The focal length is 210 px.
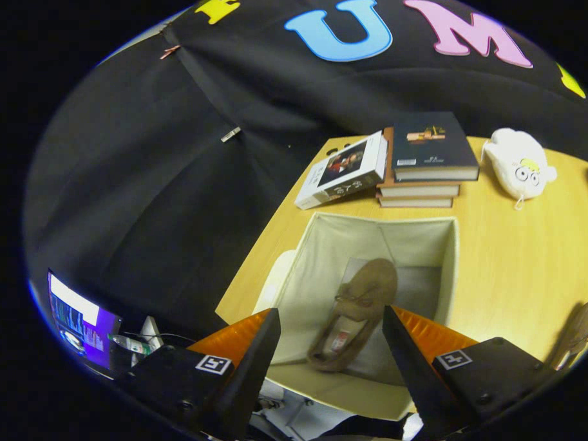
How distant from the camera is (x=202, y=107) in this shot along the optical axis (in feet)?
2.529

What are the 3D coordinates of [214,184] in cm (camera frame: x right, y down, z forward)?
(-35.4, -18.1, 87.9)

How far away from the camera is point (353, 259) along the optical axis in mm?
370

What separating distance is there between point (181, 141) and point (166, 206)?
0.310m

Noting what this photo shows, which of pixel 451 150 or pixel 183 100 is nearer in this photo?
pixel 451 150

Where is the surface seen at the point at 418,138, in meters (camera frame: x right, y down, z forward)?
(0.263, -0.215, 0.373)

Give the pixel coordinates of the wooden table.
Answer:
(520, 272)

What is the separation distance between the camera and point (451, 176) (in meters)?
0.300

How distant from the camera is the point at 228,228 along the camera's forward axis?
0.934 metres

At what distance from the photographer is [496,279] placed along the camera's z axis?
219 millimetres

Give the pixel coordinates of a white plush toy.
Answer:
[520,165]

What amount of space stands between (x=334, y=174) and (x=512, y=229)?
1.432 feet

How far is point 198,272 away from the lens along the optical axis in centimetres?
84.0

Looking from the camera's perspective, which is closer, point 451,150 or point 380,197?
point 451,150

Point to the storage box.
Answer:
(452, 260)

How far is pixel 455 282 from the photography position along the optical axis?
14.3 cm

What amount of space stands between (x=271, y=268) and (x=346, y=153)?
400 millimetres

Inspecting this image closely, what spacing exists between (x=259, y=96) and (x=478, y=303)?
1.019 m

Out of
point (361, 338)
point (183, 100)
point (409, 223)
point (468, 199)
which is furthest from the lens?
point (183, 100)

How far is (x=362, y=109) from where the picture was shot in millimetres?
642
